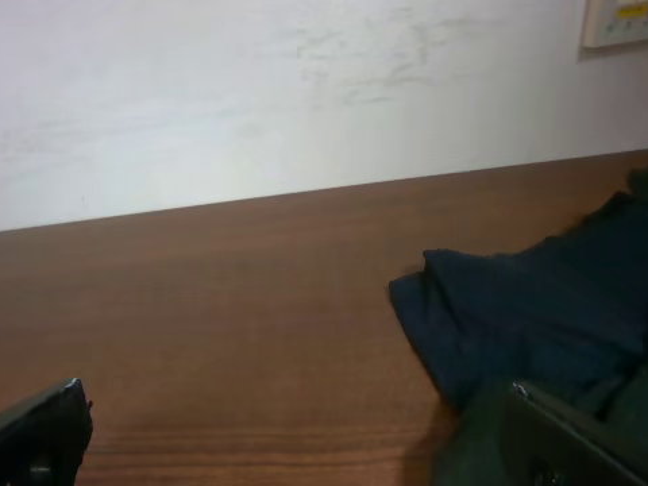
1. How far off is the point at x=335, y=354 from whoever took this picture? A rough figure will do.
35 cm
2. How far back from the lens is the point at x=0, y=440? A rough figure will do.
6 cm
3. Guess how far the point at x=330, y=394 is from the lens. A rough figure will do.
31 cm
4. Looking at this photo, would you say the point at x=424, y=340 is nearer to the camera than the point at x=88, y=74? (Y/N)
Y
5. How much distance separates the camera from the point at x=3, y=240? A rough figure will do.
60 cm
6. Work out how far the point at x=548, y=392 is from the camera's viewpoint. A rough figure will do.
28 cm
